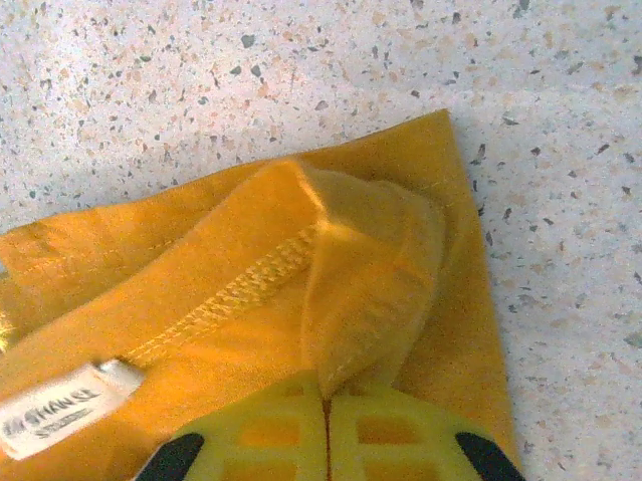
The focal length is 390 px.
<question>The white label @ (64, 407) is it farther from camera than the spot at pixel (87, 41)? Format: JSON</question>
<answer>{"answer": false}</answer>
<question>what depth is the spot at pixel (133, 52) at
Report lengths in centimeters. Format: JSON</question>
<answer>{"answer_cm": 12.8}</answer>
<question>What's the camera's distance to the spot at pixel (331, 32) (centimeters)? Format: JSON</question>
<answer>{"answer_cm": 10.6}</answer>
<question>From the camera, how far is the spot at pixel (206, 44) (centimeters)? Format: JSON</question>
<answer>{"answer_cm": 11.9}</answer>
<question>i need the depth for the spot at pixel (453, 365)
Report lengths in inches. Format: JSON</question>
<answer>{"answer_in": 4.1}</answer>
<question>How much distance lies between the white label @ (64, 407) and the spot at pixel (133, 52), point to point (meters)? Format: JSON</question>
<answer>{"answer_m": 0.108}</answer>
